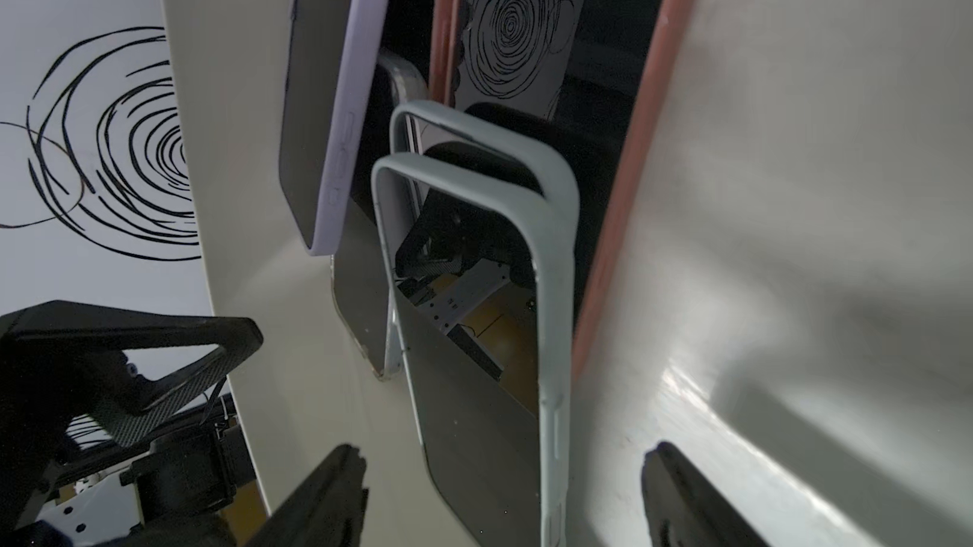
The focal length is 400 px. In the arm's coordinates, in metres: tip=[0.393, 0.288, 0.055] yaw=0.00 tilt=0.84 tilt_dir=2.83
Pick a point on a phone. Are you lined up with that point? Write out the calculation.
Phone: pixel (342, 22)
Spot straight below the gripper: (613, 386)
Gap right in the image ~ -0.095 m
Gap up in the image ~ 0.106 m
Image right, in the arm's axes = (cos(yaw), sin(yaw)) = (cos(0.00), sin(0.00)) = (1.000, 0.000)
Image up, in the arm's axes = (-sin(yaw), cos(yaw)) = (0.000, 1.000)
Move = gap right * image right + gap up * image up = -0.095 * (1.000, 0.000) + 0.106 * (0.000, 1.000) = (-0.095, 0.106) m
New position = tip + move = (0.393, 0.288) + (-0.095, 0.106) = (0.298, 0.394) m
Length of the move = sqrt((-0.095)**2 + 0.106**2) = 0.142 m
Lined up (within 0.02 m)? 0.142 >= 0.02, so no
